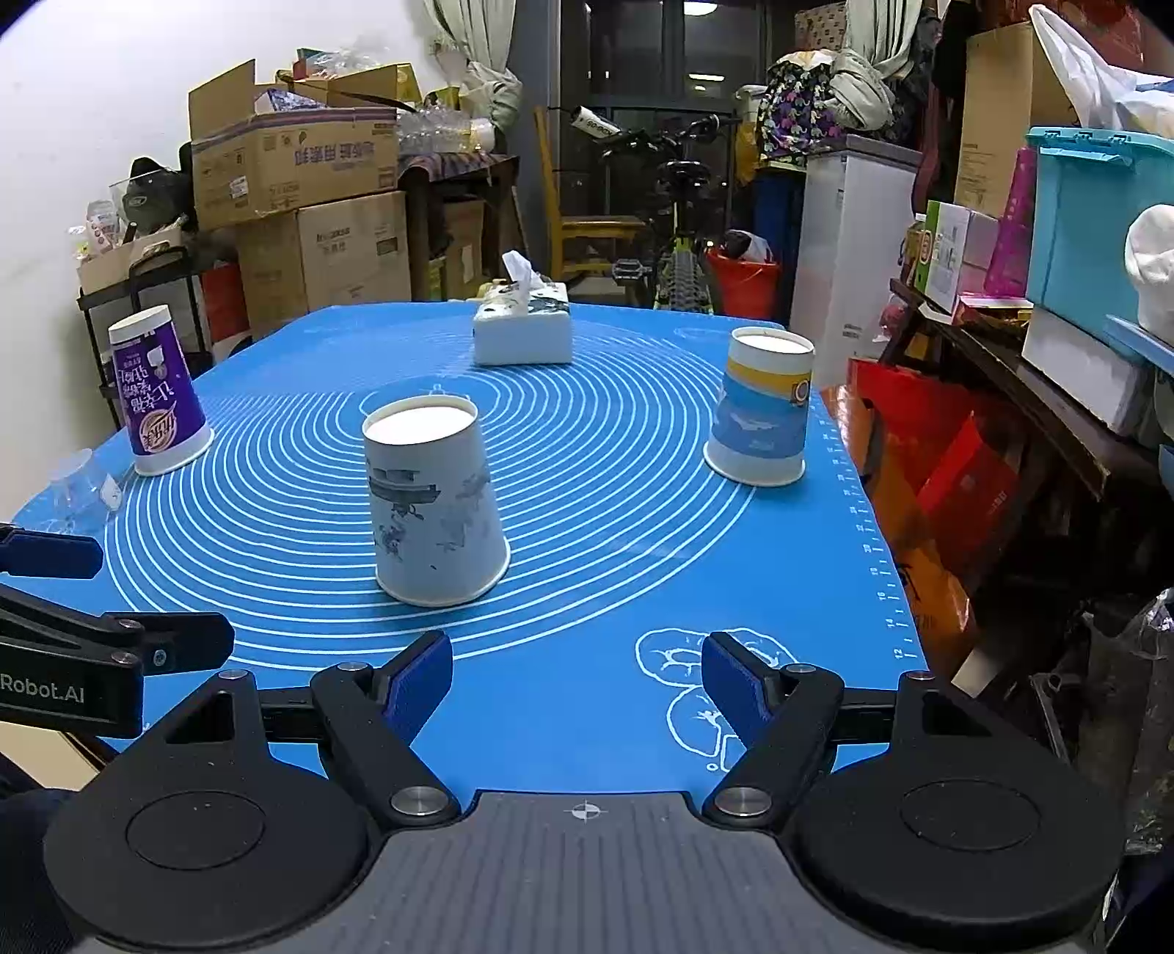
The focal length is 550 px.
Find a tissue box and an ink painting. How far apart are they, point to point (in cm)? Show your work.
Tissue box: pixel (523, 330), depth ≈ 47.5 cm
Ink painting: pixel (434, 506), depth ≈ 22.0 cm
Difference across the image ≈ 16.4 cm
Depth difference = 47.5 - 22.0 = 25.5 cm
Distance = √(difference across the image² + depth difference²) = √(16.4² + 25.5²) = 30.3 cm
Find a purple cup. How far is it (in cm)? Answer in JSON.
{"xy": [155, 392], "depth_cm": 31.7}
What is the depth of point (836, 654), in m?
0.217
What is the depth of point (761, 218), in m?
2.078
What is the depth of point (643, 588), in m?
0.255
